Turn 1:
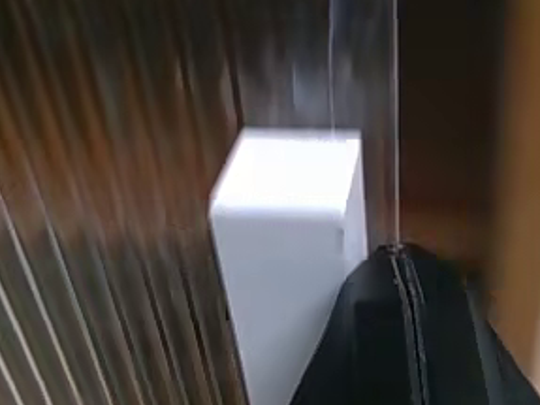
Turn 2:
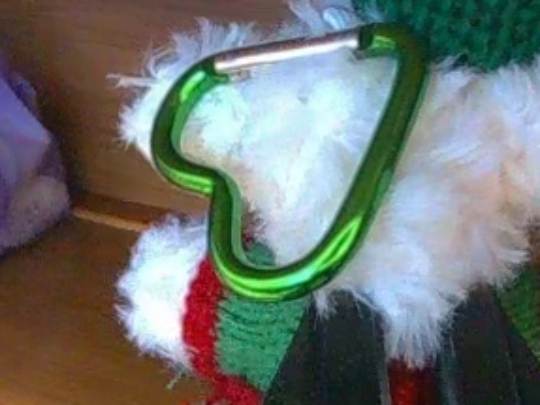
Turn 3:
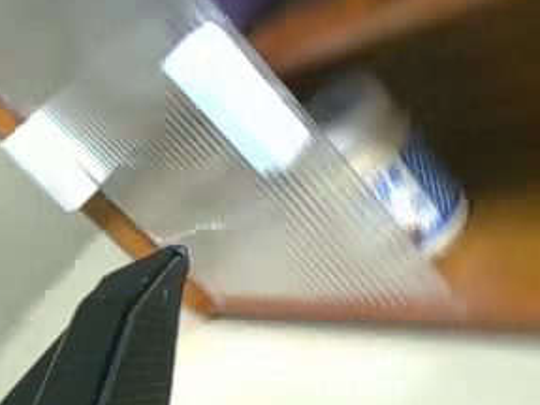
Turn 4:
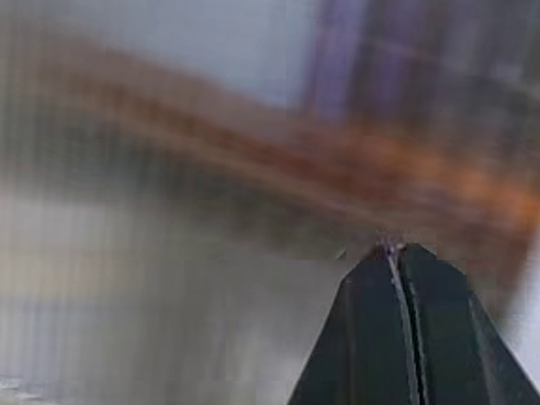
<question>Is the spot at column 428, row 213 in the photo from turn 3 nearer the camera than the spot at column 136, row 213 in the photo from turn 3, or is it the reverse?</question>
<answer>The spot at column 428, row 213 in the photo from turn 3</answer>
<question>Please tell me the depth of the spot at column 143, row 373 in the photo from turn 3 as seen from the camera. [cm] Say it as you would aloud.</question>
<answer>Nine centimetres</answer>
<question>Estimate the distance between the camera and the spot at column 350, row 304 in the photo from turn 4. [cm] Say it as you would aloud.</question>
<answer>Nine centimetres</answer>
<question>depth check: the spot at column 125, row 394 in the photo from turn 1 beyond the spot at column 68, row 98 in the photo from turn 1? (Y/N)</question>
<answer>Y</answer>
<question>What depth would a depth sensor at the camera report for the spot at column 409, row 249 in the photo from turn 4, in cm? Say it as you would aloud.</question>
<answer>Eleven centimetres</answer>
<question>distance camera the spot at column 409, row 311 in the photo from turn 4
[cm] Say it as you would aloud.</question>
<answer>Eight centimetres</answer>
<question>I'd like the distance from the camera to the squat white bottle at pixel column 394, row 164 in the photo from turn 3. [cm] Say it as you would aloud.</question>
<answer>Thirty-seven centimetres</answer>
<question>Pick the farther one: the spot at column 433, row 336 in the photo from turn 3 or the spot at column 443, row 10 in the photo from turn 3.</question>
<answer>The spot at column 433, row 336 in the photo from turn 3</answer>
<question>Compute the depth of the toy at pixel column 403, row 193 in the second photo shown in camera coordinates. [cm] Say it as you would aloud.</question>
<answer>Nine centimetres</answer>
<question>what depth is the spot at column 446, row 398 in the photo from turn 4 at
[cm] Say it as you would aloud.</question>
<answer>Seven centimetres</answer>
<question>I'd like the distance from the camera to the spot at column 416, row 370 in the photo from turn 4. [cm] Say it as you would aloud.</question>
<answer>Eight centimetres</answer>
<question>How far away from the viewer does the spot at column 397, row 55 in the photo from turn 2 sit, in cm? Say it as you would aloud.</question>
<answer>Nine centimetres</answer>
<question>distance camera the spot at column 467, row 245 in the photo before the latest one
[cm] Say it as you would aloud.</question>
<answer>Thirty-nine centimetres</answer>
